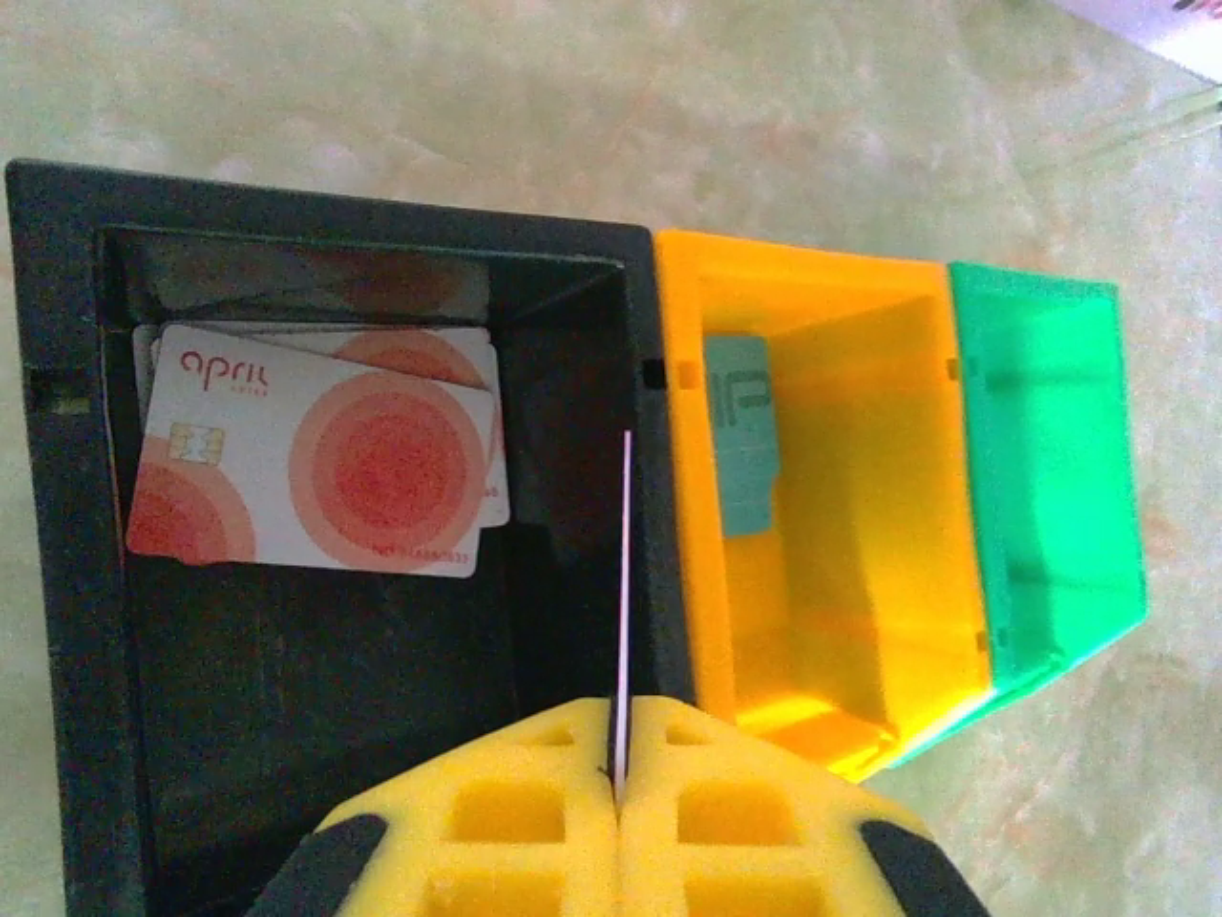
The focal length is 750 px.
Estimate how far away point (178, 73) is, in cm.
19.1
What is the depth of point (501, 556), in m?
0.227
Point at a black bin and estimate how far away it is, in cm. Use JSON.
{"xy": [235, 698], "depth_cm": 18.7}
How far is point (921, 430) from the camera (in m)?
0.246
